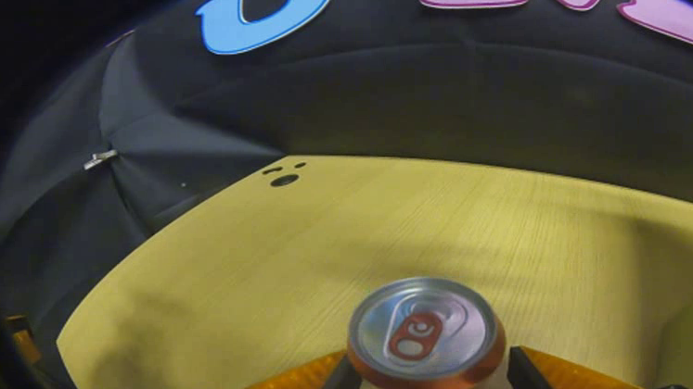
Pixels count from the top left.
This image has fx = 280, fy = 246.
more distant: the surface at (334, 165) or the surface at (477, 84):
surface at (334, 165)
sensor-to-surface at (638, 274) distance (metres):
0.145
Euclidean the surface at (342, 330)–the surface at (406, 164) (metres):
0.343
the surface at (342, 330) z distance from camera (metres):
0.198
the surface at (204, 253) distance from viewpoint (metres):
0.369
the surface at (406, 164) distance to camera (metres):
0.471
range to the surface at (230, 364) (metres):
0.192
